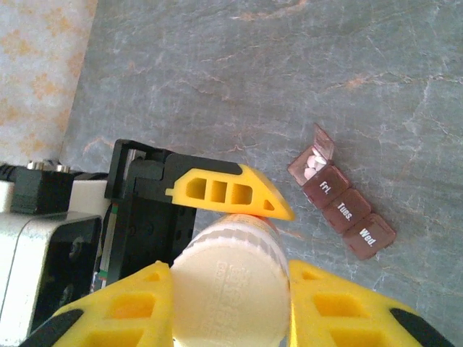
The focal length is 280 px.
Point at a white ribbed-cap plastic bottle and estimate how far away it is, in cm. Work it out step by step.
Position in the image: (230, 274)
Opposite edges: (173, 280), (288, 280)
Apparent span = 288 - 173 = 115 px
True span ~ 3.2 cm
Depth = focal length * true span / apparent span = 280 * 3.2 / 115 = 7.8 cm
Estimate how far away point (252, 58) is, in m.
0.346
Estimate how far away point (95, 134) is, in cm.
55.8
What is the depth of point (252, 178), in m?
0.143
